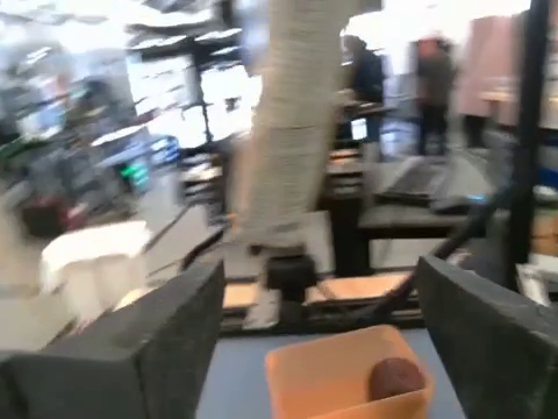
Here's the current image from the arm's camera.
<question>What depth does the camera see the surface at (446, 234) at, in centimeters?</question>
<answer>85 cm.</answer>
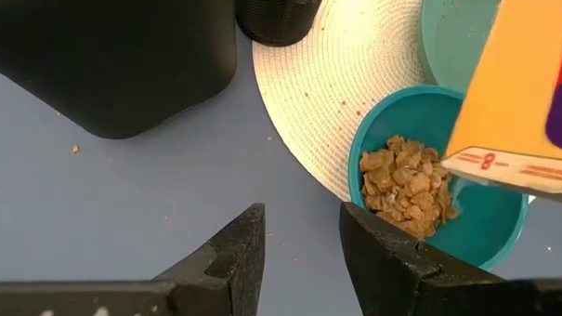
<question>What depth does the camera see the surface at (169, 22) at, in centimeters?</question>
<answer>17 cm.</answer>
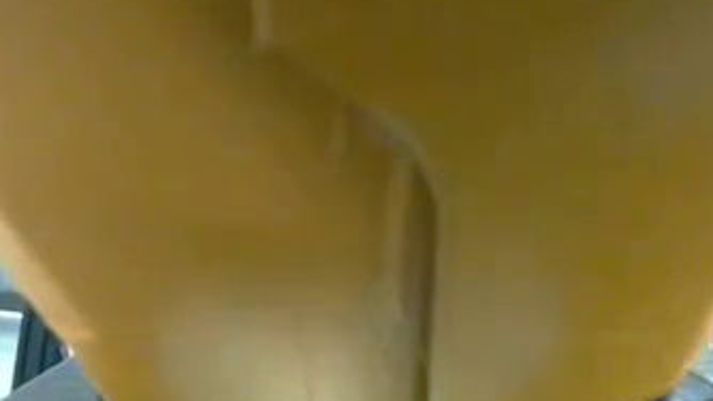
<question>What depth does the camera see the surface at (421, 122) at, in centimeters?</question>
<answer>5 cm.</answer>
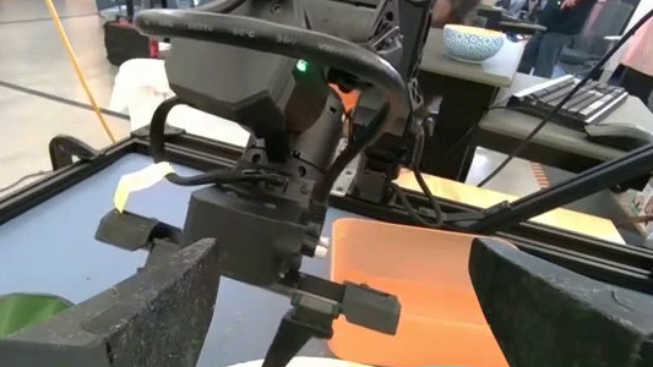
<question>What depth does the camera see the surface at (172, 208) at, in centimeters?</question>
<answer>48 cm.</answer>
